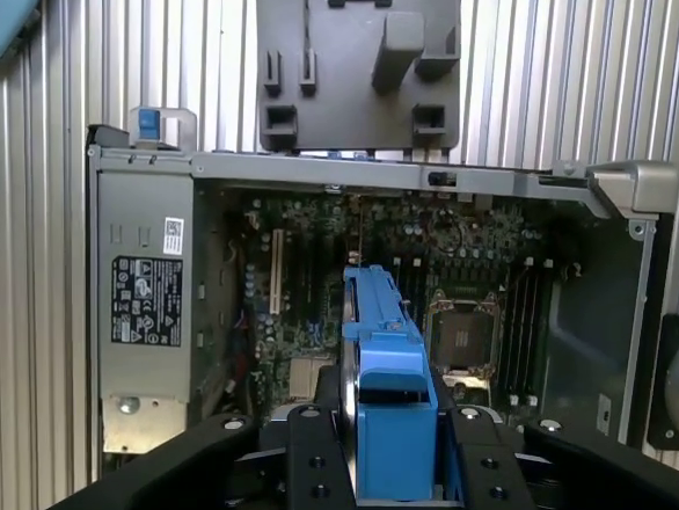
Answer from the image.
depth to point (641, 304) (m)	0.33
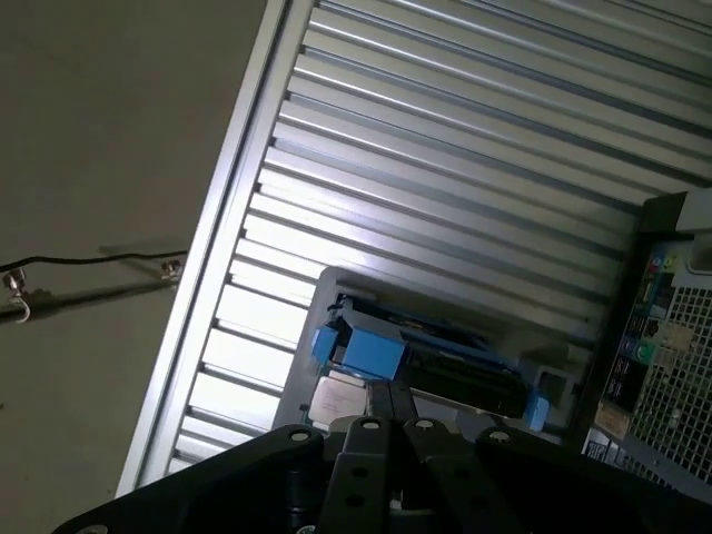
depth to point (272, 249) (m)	0.37
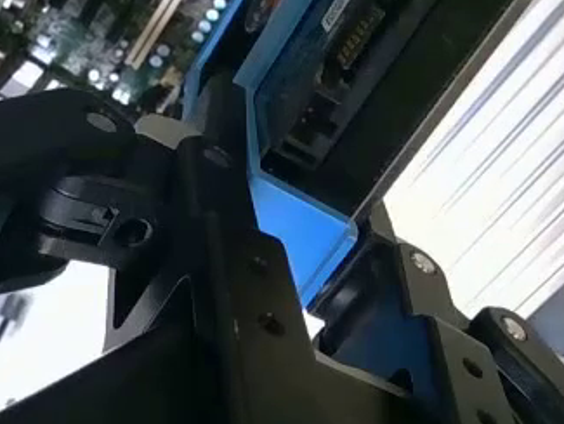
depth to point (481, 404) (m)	0.09
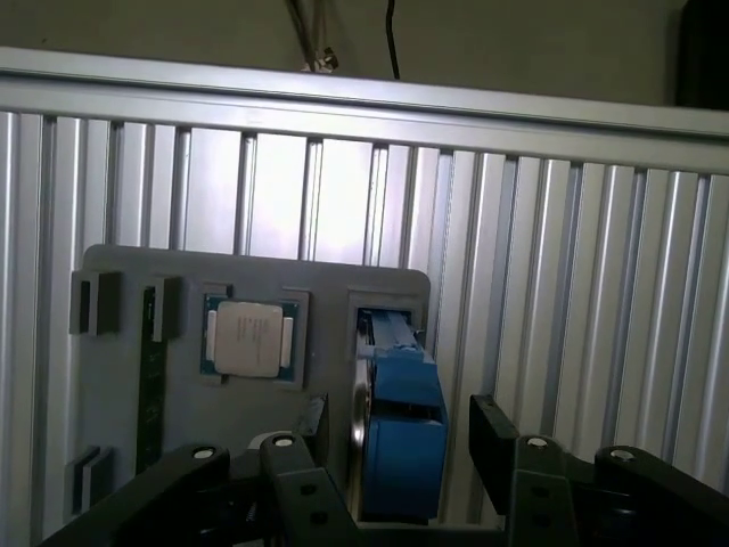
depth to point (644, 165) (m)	0.27
